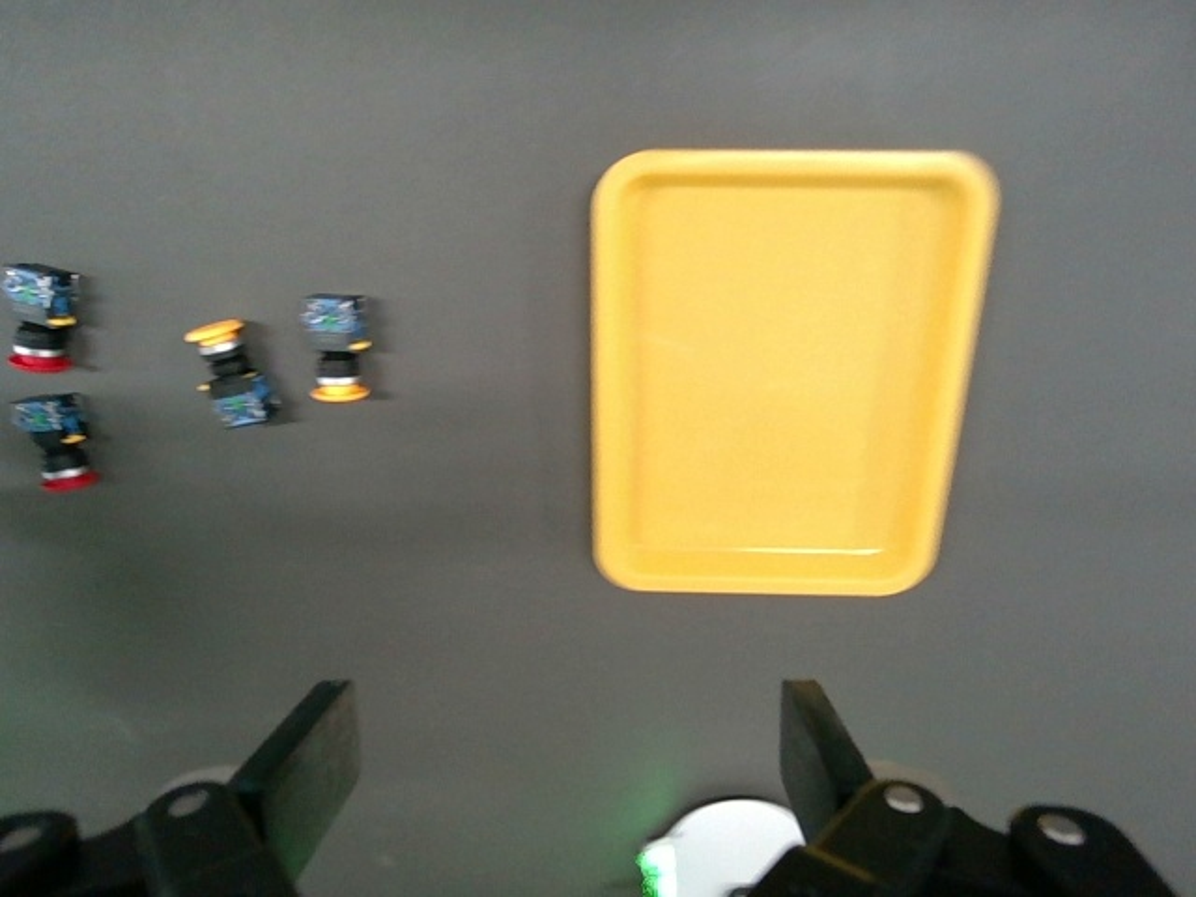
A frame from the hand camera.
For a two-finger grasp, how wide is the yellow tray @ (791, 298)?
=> Approximately 27.0 cm.
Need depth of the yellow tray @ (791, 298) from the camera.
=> 52.5 cm or so.
